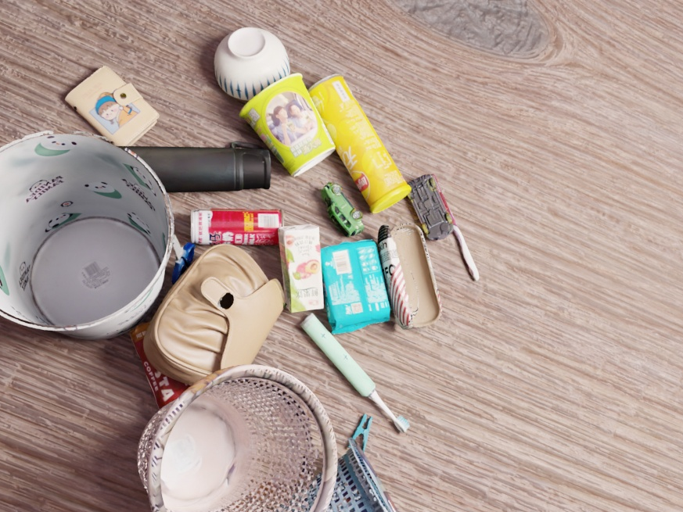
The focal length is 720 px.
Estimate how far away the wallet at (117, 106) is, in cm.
106.9
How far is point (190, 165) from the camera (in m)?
1.022
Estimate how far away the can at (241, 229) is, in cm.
105.1
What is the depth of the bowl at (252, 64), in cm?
109.1
